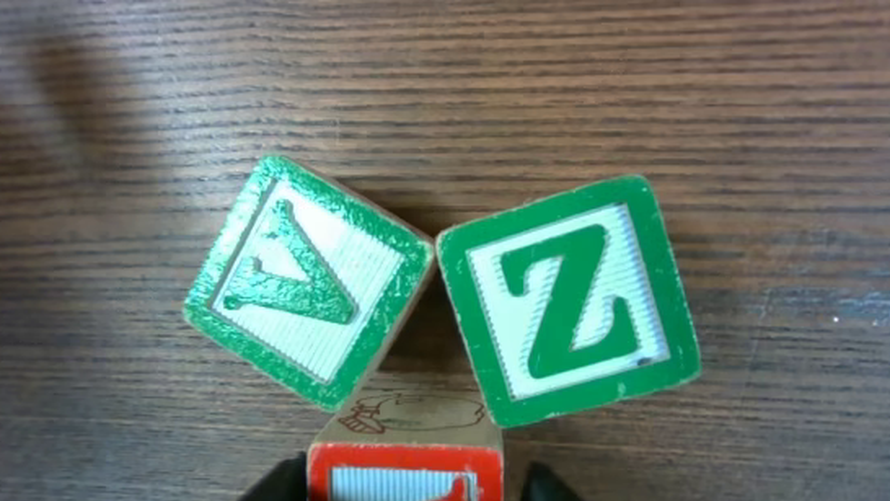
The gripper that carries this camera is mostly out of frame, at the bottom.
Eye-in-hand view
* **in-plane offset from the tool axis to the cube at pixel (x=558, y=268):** 2.0 centimetres right, then 4.3 centimetres up
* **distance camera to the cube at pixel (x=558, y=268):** 7.4 centimetres
